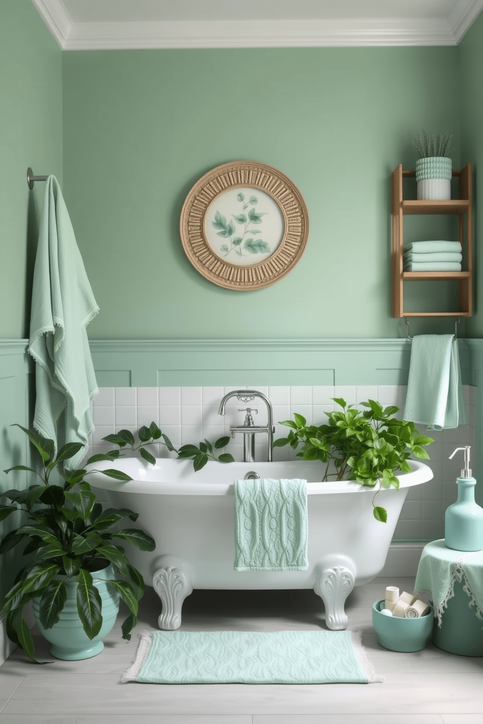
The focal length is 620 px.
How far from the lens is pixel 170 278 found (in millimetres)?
3197

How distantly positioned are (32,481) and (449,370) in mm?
2007

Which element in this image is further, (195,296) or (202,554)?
(195,296)

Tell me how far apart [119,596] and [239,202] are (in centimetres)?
194

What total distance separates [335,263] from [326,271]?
0.06 meters

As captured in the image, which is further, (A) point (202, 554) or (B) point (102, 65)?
(B) point (102, 65)

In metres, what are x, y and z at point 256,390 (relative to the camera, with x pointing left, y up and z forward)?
(-0.08, -0.15, 3.12)

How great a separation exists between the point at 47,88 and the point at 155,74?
56cm

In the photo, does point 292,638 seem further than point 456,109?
No

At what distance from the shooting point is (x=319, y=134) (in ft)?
10.5

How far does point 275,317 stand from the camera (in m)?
3.20

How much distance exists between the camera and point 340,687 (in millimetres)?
2139

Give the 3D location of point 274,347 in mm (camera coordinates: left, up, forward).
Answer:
(-168, 76, 3158)

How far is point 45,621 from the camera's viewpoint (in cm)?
212

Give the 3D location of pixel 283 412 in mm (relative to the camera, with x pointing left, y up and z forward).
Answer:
(-214, -259, 3186)

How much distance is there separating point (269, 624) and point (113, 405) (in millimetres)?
1303

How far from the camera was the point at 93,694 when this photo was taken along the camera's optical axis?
6.86 feet

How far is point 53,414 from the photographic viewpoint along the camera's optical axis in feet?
8.85

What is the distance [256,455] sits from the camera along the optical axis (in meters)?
3.17

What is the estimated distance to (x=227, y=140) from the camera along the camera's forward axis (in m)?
3.18

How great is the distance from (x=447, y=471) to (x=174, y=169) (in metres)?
2.10
